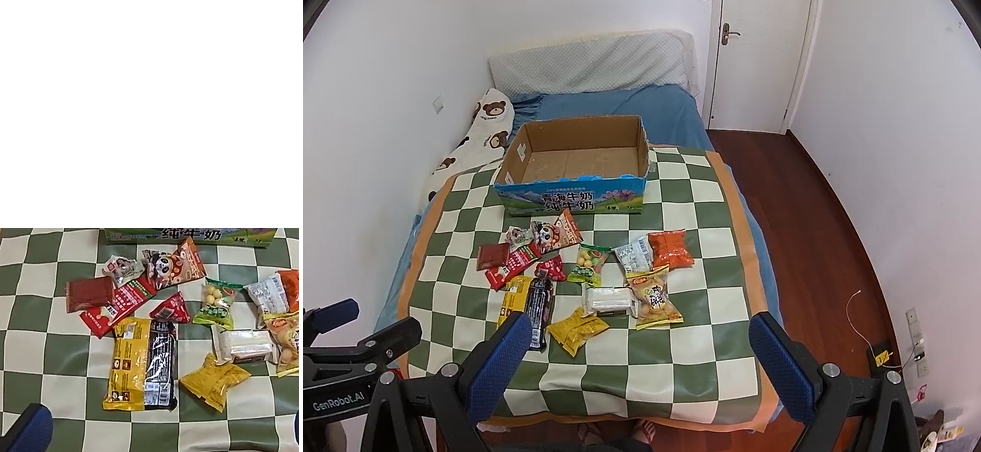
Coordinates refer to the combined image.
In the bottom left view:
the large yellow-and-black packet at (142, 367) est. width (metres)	0.107
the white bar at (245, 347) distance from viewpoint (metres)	0.486
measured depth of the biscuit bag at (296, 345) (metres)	0.469
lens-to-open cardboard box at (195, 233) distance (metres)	0.536
